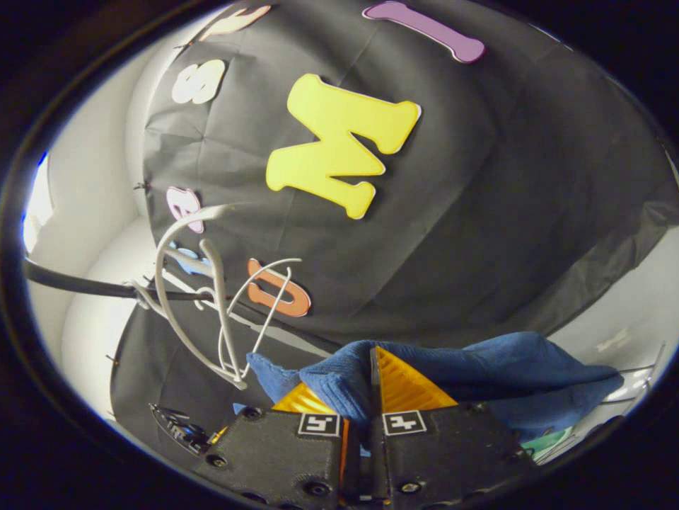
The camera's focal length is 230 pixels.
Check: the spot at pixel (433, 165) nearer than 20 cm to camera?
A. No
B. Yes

A

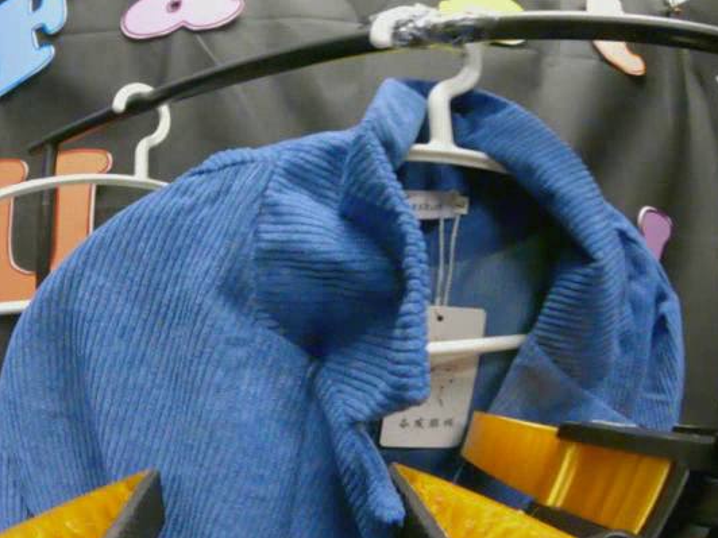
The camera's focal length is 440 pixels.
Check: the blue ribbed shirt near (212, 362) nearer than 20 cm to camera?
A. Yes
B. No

A

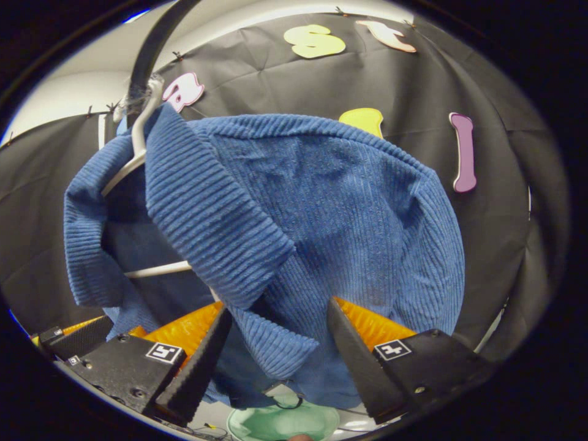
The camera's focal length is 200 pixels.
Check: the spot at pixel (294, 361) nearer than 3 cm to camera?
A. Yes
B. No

B

